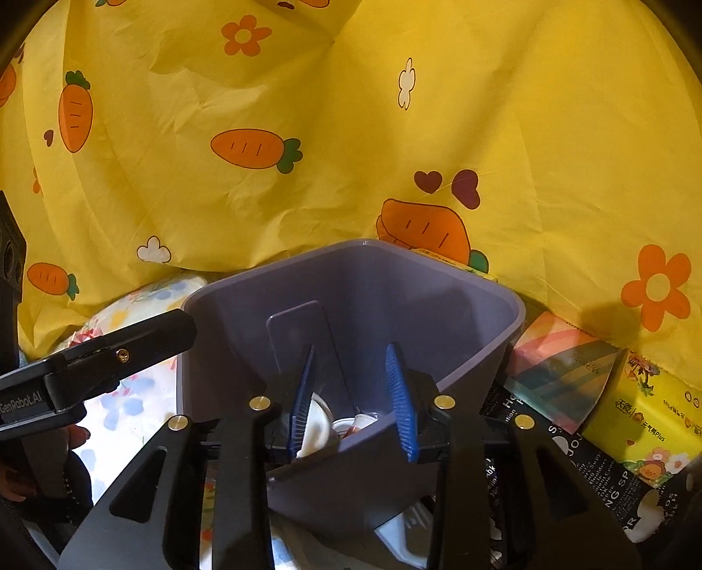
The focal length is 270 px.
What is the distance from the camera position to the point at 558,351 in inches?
7.76

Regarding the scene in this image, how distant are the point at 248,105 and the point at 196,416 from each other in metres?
0.468

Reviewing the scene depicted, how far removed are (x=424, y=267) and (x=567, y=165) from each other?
17.8 cm

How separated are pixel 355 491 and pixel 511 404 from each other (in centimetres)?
21.2

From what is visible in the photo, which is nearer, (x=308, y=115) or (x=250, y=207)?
(x=308, y=115)

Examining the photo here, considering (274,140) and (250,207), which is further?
(250,207)

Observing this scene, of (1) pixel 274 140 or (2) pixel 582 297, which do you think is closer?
(2) pixel 582 297

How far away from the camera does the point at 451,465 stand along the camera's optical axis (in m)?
0.051

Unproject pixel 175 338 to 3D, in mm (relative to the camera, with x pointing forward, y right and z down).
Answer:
(95, -72, 21)

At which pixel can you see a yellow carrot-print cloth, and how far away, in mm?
(351, 132), 406 mm

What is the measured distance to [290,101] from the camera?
15.21 inches

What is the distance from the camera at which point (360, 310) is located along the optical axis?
35.7 centimetres

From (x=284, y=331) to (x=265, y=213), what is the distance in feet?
0.896

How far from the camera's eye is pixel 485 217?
29.0 cm

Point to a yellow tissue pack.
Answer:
[650,417]

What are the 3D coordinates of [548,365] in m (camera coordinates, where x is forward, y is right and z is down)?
(0.195, 0.186, 0.073)

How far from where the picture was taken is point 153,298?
1.278 feet

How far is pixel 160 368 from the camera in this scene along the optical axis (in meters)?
0.266

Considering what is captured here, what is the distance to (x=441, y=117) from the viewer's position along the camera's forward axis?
24.5cm

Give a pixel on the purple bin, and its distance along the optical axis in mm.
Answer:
(461, 298), 222 mm
